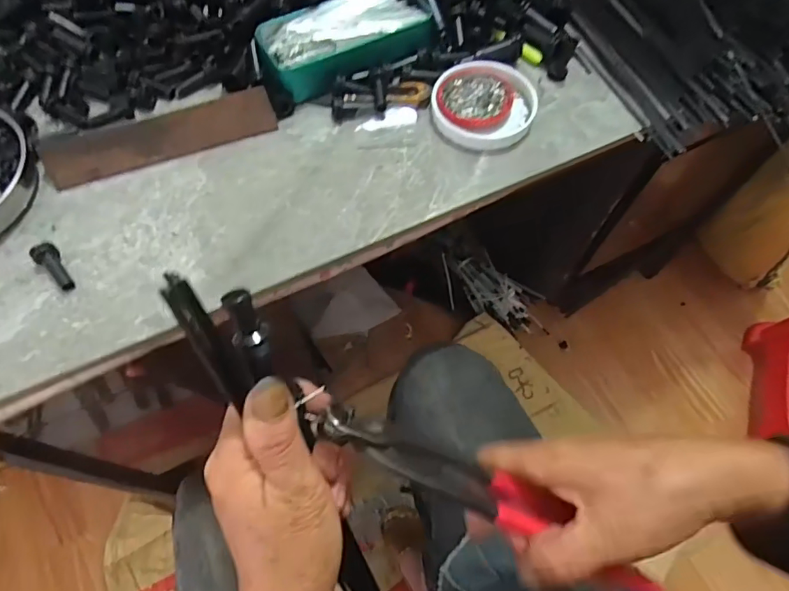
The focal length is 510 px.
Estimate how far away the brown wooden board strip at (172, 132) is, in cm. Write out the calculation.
Endpoints: (44, 166), (273, 109)
Real size ≈ 19.3 cm
Size in the image = √((273 - 44)² + (166 - 109)²) = 236 px
Distance = focal length × real size / size in the image = 510 × 19.3 / 236 = 41.7 cm
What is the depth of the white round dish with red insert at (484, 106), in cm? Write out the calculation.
Endpoints: (430, 106), (538, 106)
Real size ≈ 9.4 cm
Size in the image = 538 - 430 = 108 px
Distance = focal length × real size / size in the image = 510 × 9.4 / 108 = 44.4 cm
